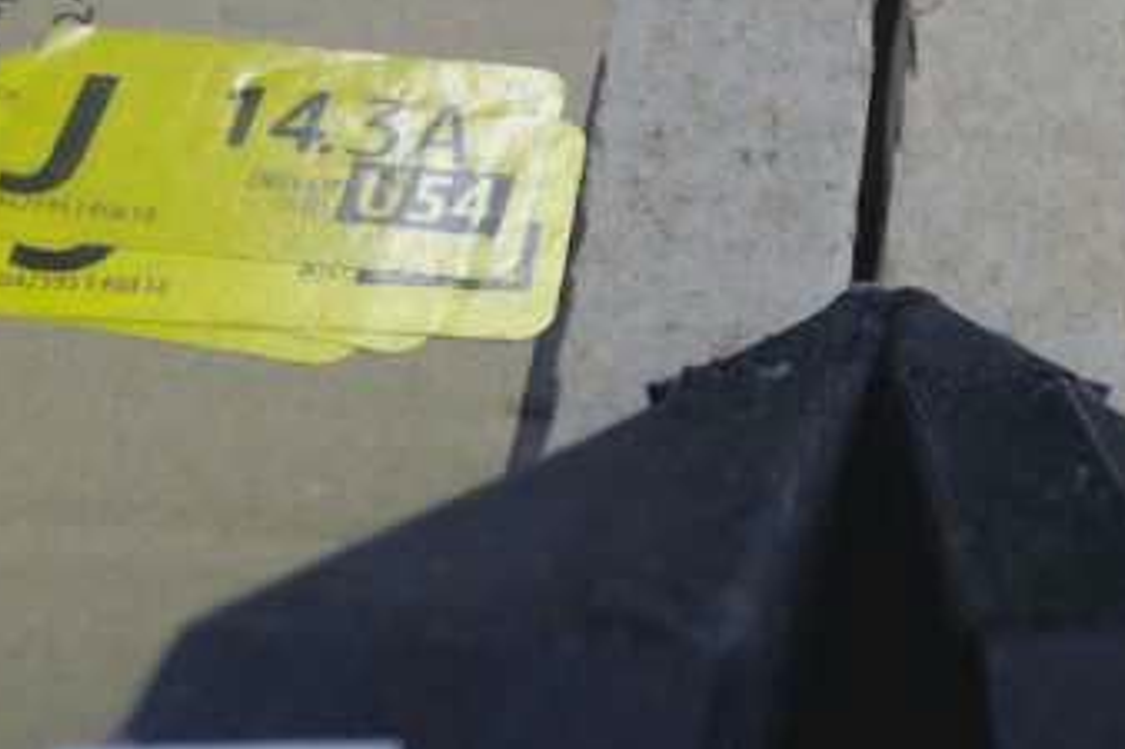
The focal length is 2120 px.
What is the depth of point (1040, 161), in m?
0.17
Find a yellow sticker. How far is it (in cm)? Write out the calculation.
Position in the image: (161, 144)
Edge pixels: (5, 130), (549, 175)
Size in the image = sqrt((549 - 5)^2 + (175 - 130)^2) = 546 px
Actual size ≈ 4.1 cm
Depth = focal length * actual size / size in the image = 2120 * 4.1 / 546 = 15.9 cm
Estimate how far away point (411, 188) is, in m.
0.16
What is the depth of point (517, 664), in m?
0.07
